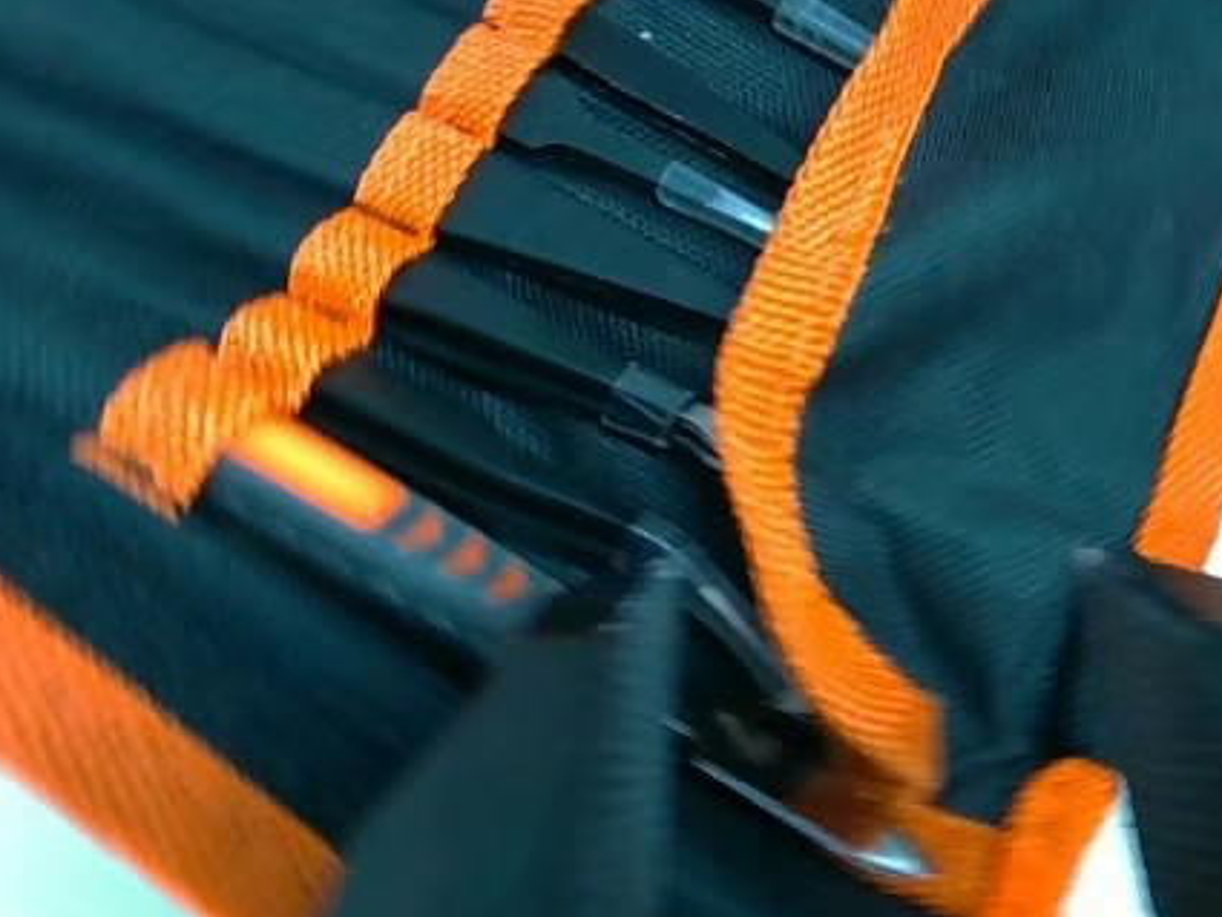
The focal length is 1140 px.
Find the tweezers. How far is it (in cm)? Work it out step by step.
Location: (697, 211)
Edges: (517, 101), (772, 207)
Apparent size = sqrt((772 - 517)^2 + (207 - 101)^2) = 276 px
Physical size ≈ 3.2 cm
Depth = focal length * physical size / apparent size = 1140 * 3.2 / 276 = 13.2 cm
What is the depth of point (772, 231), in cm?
12.7
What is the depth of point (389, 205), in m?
0.12
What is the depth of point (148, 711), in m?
0.10
